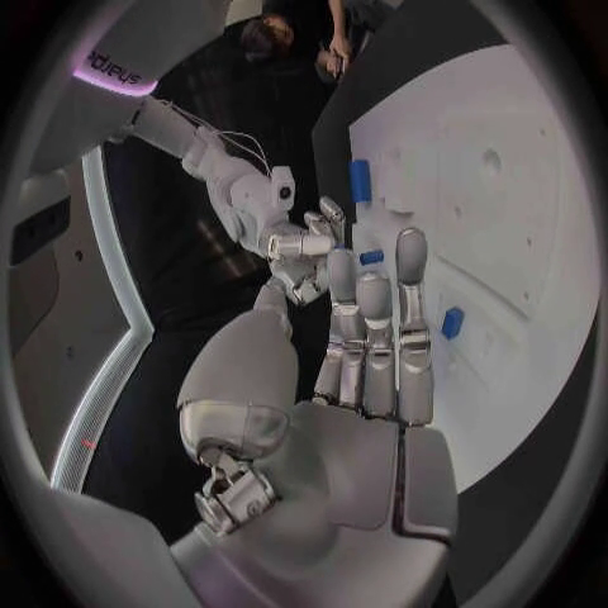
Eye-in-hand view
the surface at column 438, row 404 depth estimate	0.173 meters
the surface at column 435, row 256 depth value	0.157 meters
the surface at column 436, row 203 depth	0.135 meters
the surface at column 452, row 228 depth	0.121 meters
